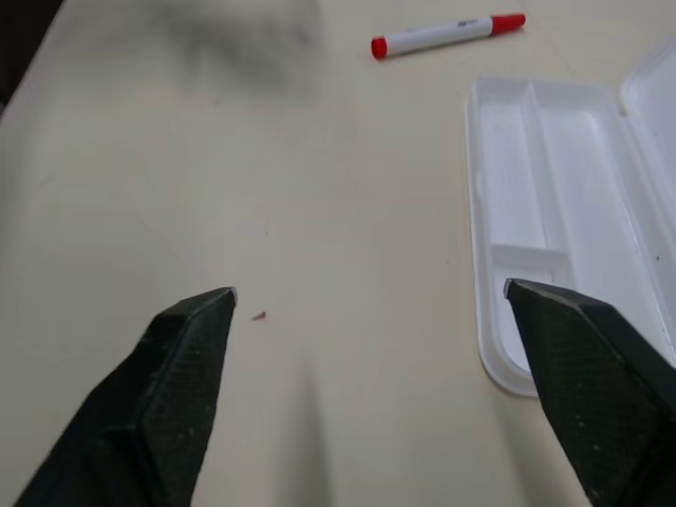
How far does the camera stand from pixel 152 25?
1.023 ft

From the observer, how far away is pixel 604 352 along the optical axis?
0.221 feet

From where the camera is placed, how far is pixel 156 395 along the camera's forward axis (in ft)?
0.200

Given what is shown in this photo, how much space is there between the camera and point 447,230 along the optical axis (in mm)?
212

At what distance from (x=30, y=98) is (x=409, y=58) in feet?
0.830

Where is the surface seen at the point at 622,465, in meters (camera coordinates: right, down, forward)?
(0.044, 0.032, 0.063)

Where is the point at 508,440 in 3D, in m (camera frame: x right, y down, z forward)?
(0.065, 0.070, 0.153)

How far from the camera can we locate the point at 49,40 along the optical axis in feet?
0.984

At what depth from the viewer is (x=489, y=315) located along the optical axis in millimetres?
184

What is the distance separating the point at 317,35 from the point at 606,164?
21.5cm

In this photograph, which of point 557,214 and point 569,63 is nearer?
point 557,214

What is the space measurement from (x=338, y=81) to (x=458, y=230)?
136 mm

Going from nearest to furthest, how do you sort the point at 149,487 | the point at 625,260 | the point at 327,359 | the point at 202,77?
the point at 149,487 < the point at 327,359 < the point at 625,260 < the point at 202,77

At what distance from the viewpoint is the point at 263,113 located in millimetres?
258

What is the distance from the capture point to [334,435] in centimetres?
15.4

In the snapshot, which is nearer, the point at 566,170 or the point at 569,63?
the point at 566,170

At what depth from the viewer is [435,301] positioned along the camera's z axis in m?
0.188

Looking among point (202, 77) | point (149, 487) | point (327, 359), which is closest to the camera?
point (149, 487)

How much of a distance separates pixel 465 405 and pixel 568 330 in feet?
0.313

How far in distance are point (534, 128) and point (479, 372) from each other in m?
0.168

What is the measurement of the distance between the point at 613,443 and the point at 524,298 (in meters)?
0.036

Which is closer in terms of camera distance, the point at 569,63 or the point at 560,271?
the point at 560,271

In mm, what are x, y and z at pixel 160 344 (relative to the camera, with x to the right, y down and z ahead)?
(-29, 15, 70)
